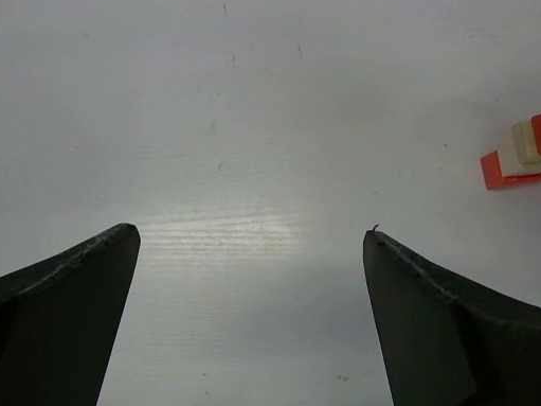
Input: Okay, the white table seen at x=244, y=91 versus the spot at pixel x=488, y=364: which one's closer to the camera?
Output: The spot at pixel x=488, y=364
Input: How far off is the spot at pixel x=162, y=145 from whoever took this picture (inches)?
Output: Approximately 15.3 in
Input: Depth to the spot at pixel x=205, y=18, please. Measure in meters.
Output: Approximately 0.405 m
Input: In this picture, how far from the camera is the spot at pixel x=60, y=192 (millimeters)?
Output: Approximately 387 mm
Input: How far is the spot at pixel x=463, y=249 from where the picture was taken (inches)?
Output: Approximately 14.3 in
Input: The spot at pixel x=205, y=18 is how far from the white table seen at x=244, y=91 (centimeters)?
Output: Approximately 8.7 cm
